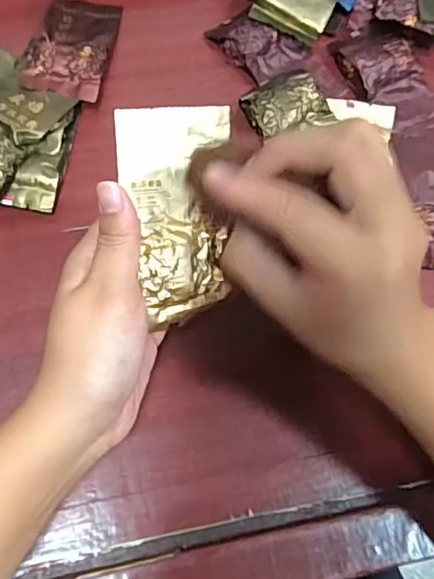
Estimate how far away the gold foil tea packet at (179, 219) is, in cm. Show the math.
Endpoints: (172, 106), (177, 324)
True size ≈ 11.0 cm
Size in pixels = sqrt((177 - 172)^2 + (324 - 106)^2) = 218 px
Focal length ≈ 580 px
Distance = focal length * true size / size in pixels = 580 * 11.0 / 218 = 29.3 cm
